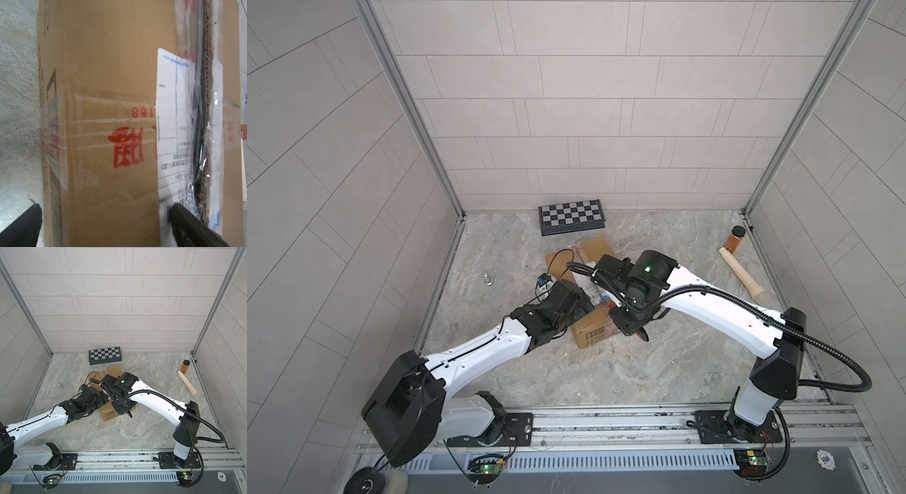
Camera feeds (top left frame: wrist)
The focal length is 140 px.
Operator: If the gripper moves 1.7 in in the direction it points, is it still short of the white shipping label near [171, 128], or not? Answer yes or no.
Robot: No.
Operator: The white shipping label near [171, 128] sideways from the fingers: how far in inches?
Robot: 1.7 in to the right.
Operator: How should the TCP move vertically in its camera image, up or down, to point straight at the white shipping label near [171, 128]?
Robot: Up.
